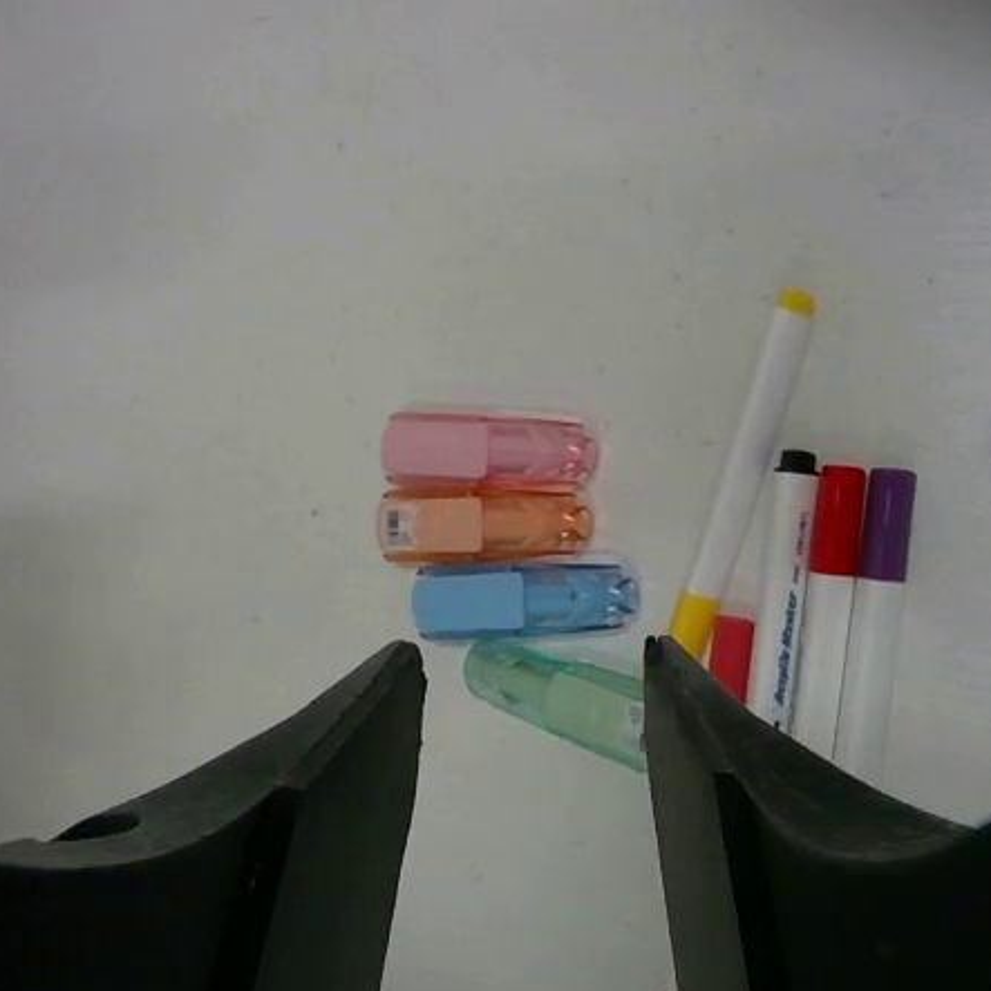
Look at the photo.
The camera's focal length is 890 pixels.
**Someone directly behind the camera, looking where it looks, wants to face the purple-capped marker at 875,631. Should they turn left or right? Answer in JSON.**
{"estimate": "right"}

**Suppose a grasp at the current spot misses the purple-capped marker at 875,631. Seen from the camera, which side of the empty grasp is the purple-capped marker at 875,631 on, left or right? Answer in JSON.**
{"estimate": "right"}

